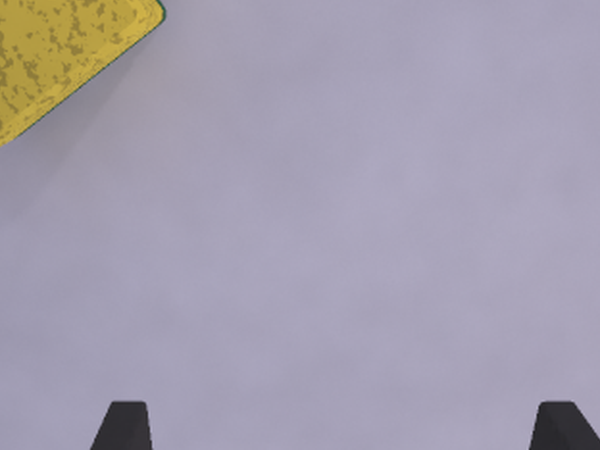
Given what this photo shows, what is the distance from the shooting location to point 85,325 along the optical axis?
212 millimetres

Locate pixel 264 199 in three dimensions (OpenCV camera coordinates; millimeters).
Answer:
(-12, -8, 199)

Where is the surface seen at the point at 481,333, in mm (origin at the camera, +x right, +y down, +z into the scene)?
(70, 43, 223)

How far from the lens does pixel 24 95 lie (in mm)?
149

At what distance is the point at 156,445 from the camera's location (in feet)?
0.765

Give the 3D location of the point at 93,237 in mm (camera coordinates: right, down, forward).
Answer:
(-72, 5, 200)

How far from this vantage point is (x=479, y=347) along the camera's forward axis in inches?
8.86

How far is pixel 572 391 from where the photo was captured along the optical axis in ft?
0.772

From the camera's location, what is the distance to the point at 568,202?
20.6cm

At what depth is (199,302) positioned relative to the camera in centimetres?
21.1

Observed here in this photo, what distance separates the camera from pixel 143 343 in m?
0.216

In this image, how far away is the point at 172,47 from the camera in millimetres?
181
